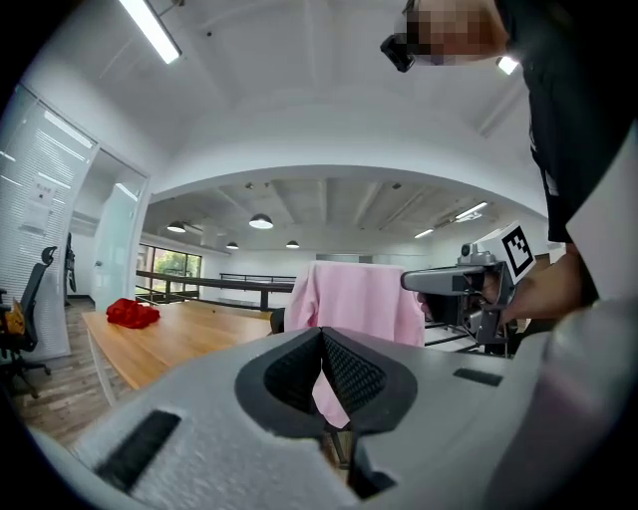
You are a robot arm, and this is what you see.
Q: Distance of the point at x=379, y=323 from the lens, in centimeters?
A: Approximately 34.8 cm.
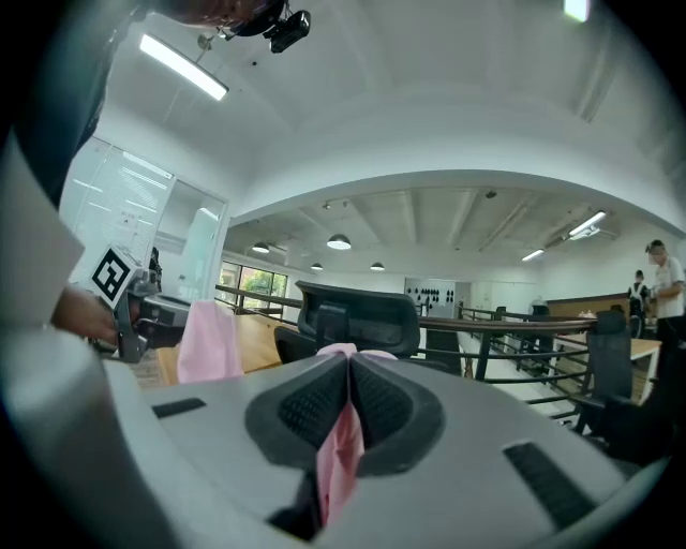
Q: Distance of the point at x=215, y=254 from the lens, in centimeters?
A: Approximately 224.1 cm.
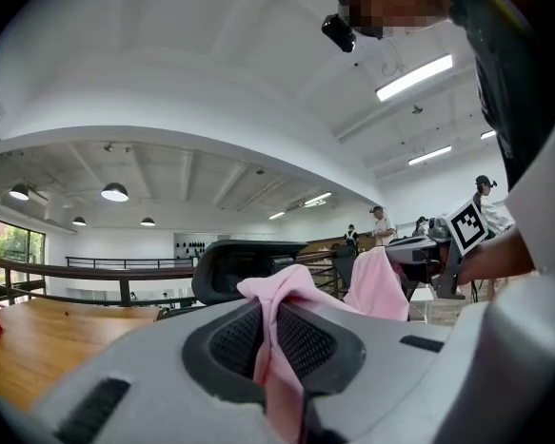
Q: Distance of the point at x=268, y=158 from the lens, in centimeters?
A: Approximately 169.0 cm.
